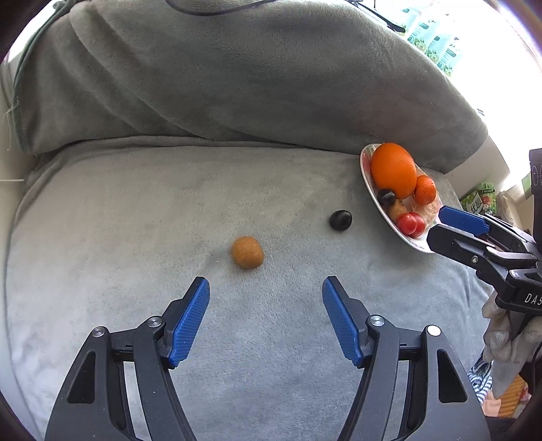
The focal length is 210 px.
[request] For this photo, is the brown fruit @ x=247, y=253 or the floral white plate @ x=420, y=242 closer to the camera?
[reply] The brown fruit is closer.
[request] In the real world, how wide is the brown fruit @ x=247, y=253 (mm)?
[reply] 25 millimeters, roughly.
